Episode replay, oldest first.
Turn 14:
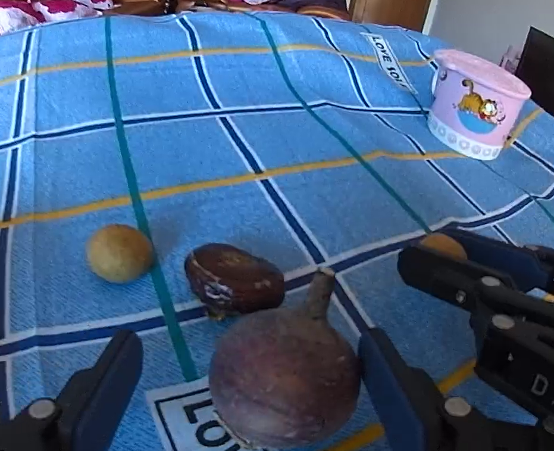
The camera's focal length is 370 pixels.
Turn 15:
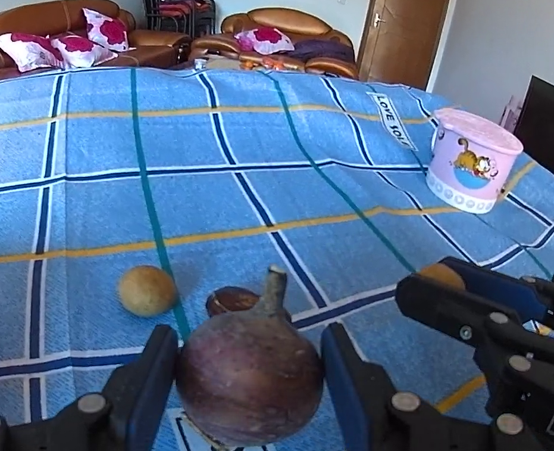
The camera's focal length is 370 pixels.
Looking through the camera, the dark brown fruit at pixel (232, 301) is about 0.160 m away.
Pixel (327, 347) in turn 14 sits 0.098 m from the camera.
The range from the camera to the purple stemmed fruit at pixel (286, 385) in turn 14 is 0.090 m.
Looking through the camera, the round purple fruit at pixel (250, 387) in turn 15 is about 0.094 m away.
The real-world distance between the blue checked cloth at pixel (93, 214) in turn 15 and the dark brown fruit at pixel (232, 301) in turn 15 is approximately 0.129 m.
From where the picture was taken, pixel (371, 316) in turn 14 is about 0.161 m away.
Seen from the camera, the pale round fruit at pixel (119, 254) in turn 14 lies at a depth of 0.142 m.
